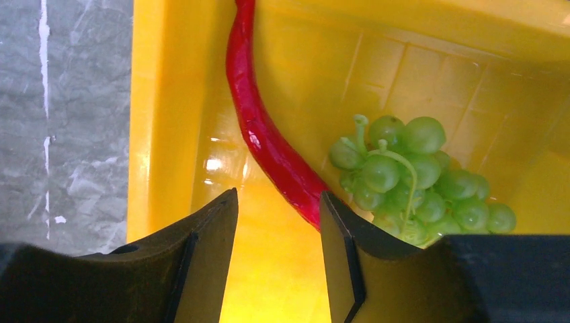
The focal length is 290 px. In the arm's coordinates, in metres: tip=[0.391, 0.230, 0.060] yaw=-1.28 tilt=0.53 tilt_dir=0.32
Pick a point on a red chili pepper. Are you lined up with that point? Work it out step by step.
Red chili pepper: at (298, 182)
Going straight down, the gripper lands at: (280, 182)
Gap right in the image ≈ 0.009 m
Gap up in the image ≈ -0.001 m
Image right, in the arm's axes = (cos(yaw), sin(yaw)) = (cos(-1.28), sin(-1.28)) = (0.287, -0.958)
Image up, in the arm's axes = (-sin(yaw), cos(yaw)) = (0.958, 0.287)
Move = gap right × image right + gap up × image up = 0.009 × (0.287, -0.958) + (-0.001) × (0.958, 0.287) = (0.002, -0.009) m
New position = tip + move = (0.391, 0.230) + (0.002, -0.009) = (0.393, 0.221) m
Distance to move = √(0.002² + (-0.009)²) = 0.009 m
Lined up (within 0.02 m)? 0.009 < 0.02, so yes
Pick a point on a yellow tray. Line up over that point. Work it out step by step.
Yellow tray: at (458, 60)
Going straight down, the gripper lands at: (280, 182)
Gap right in the image ≈ 0.104 m
Gap up in the image ≈ 0.065 m
Image right, in the arm's axes = (cos(yaw), sin(yaw)) = (cos(-1.28), sin(-1.28)) = (0.287, -0.958)
Image up, in the arm's axes = (-sin(yaw), cos(yaw)) = (0.958, 0.287)
Move = gap right × image right + gap up × image up = 0.104 × (0.287, -0.958) + 0.065 × (0.958, 0.287) = (0.092, -0.081) m
New position = tip + move = (0.391, 0.230) + (0.092, -0.081) = (0.483, 0.149) m
Distance to move = √(0.092² + (-0.081)²) = 0.123 m
Lined up already (within 0.02 m)? 0.123 ≥ 0.02, so no
